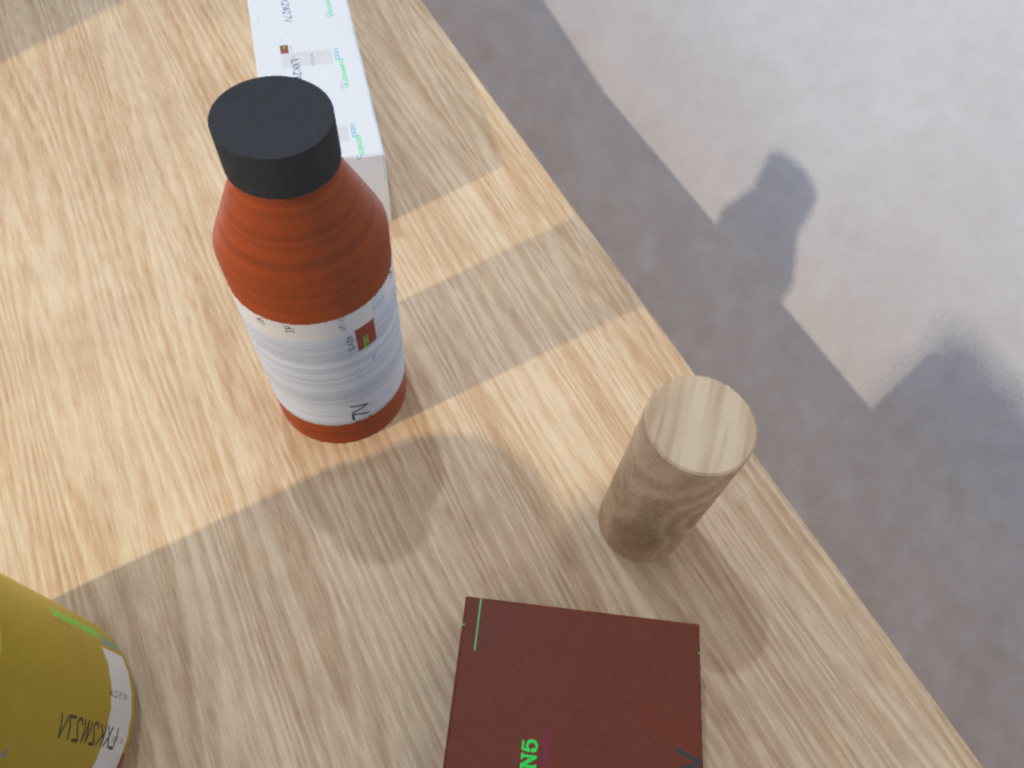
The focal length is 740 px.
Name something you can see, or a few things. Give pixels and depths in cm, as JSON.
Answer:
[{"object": "bottle", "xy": [307, 260], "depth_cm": 19.6}]

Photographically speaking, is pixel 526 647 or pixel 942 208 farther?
pixel 942 208

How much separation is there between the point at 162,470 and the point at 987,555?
370mm

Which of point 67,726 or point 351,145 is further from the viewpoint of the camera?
point 351,145

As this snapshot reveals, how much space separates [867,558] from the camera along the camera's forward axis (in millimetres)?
437

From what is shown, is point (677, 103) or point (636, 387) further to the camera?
point (677, 103)

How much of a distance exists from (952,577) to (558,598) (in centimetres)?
24.7

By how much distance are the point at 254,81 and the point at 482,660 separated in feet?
0.56

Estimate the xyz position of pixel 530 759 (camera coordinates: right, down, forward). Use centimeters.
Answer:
(0.5, 10.4, 20.3)

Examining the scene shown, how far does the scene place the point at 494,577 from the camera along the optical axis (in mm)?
257

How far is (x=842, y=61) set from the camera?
32.3cm

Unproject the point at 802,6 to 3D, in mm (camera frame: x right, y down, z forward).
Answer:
(131, -170, 331)

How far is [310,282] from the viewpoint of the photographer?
0.20m

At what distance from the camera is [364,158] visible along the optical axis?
30.2 cm

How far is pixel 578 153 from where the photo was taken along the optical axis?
569 millimetres

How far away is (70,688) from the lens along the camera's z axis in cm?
18.7

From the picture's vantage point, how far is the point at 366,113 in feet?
1.03
